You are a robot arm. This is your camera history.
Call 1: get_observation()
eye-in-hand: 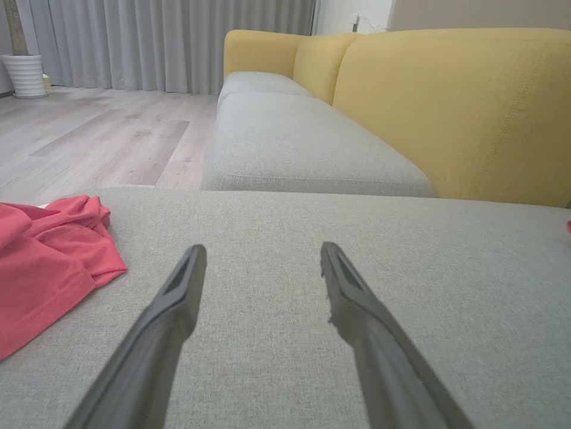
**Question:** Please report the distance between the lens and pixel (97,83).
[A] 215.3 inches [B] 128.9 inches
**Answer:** B

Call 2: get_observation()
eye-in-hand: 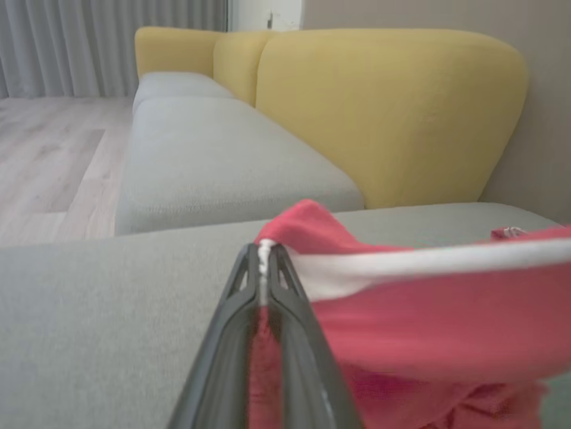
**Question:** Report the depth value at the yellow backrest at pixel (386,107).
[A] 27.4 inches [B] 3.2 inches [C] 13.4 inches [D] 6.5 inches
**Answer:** A

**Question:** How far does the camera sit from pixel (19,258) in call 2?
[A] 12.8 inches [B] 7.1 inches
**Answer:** A

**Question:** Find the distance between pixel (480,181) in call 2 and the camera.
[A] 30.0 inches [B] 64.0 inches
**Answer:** A

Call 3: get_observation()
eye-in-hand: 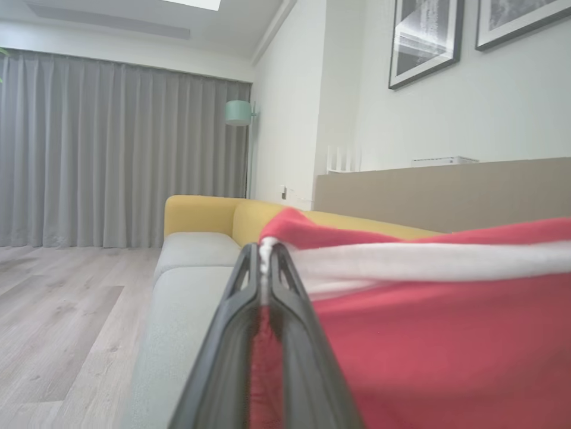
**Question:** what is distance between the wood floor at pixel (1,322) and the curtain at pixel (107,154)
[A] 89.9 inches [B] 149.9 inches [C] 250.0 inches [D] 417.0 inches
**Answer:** A

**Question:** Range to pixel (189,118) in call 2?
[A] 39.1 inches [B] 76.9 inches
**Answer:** A

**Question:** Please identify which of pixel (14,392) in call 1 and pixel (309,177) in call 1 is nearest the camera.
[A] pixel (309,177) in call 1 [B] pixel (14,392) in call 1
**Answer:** B

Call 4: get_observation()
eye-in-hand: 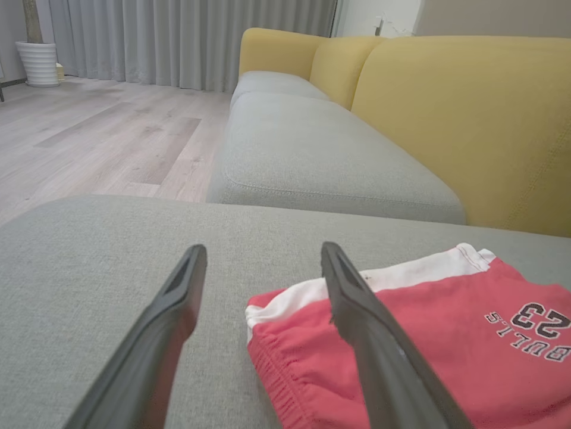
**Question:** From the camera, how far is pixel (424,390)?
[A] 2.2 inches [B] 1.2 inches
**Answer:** A

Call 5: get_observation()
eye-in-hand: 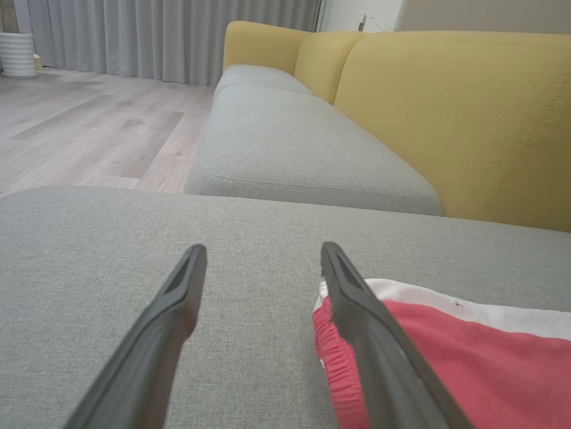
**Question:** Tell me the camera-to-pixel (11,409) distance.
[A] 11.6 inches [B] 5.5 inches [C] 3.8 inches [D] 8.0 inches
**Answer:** B

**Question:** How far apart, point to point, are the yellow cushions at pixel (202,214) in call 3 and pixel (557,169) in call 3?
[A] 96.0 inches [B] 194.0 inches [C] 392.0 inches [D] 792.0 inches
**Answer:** A

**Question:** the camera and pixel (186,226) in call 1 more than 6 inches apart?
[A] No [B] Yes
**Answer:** B

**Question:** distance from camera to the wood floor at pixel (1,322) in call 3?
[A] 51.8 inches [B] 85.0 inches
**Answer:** A

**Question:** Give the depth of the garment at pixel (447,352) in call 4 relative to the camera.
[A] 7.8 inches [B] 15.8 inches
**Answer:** A

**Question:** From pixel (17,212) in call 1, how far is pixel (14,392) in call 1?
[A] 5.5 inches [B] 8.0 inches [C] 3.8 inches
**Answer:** A

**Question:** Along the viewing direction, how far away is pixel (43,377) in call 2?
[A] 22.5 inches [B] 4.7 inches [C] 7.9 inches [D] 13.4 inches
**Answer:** C

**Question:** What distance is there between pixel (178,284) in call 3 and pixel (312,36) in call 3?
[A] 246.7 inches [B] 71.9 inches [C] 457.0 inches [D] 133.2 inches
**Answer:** B

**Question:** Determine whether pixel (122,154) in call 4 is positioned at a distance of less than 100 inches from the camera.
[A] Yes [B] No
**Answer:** A

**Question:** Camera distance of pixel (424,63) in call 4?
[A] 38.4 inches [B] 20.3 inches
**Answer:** A

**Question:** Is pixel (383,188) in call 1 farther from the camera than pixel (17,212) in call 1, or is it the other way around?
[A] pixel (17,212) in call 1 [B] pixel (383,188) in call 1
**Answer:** B

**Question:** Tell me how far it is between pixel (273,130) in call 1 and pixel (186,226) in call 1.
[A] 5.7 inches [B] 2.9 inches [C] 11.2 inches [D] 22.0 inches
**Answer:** D

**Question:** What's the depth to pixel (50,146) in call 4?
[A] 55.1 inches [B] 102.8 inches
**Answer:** A

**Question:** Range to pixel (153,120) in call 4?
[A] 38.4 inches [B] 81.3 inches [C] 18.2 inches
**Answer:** B

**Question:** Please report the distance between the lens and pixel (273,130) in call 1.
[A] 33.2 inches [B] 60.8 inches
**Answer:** A

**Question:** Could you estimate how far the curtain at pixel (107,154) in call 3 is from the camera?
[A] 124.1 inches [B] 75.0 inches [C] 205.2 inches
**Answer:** A

